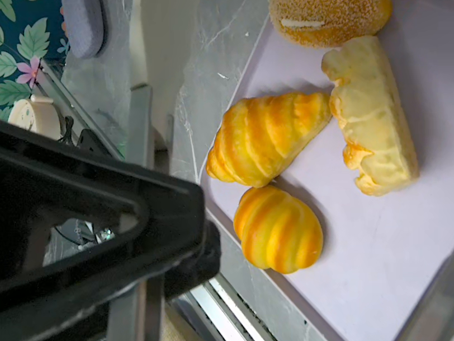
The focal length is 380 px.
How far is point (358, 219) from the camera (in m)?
0.32
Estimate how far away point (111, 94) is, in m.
0.56
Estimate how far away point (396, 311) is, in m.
0.30
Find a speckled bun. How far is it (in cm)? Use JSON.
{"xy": [329, 6], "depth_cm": 29.1}
